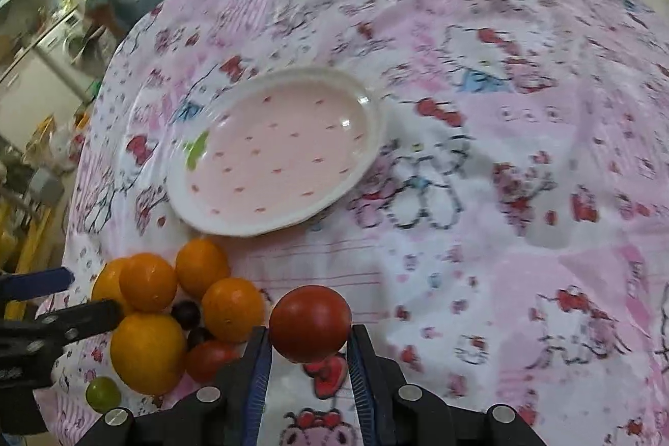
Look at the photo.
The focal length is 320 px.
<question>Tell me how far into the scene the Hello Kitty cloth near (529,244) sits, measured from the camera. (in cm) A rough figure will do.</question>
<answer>18 cm.</answer>
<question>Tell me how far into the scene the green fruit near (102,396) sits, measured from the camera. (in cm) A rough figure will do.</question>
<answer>19 cm.</answer>
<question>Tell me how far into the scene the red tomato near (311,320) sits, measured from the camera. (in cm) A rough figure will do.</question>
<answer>10 cm.</answer>
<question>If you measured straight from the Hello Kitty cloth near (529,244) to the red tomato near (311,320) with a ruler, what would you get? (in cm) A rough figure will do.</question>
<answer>17 cm.</answer>
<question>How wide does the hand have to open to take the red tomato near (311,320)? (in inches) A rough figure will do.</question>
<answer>1 in.</answer>
